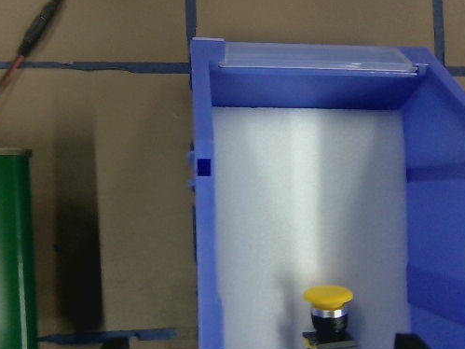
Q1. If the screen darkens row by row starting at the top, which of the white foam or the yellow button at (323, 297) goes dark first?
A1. The white foam

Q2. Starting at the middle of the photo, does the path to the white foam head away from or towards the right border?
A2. Towards

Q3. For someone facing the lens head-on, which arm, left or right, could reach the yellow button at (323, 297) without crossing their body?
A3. Left

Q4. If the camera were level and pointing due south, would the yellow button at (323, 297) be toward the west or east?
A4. West

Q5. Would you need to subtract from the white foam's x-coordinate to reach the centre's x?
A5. Yes

